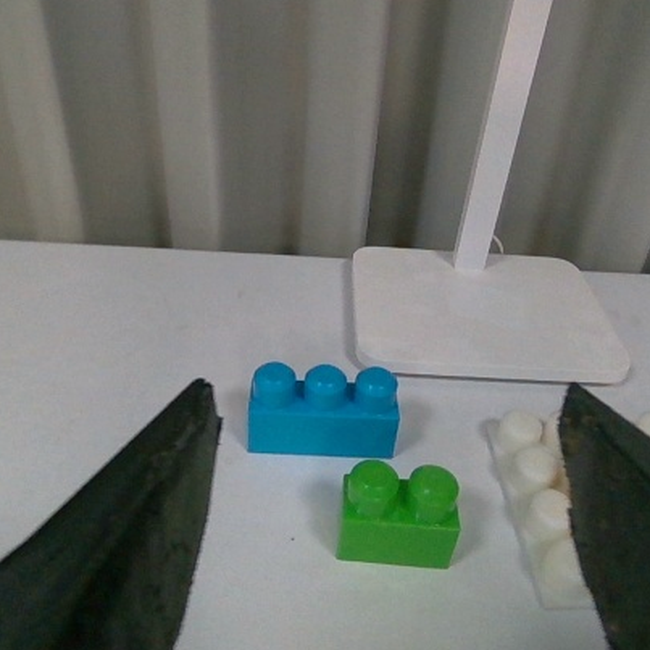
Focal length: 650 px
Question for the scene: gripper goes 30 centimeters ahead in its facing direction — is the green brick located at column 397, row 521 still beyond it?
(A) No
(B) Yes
A
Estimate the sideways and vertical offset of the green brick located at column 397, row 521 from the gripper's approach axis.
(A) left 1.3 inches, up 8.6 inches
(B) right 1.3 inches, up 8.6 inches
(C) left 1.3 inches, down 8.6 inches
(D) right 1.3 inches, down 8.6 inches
D
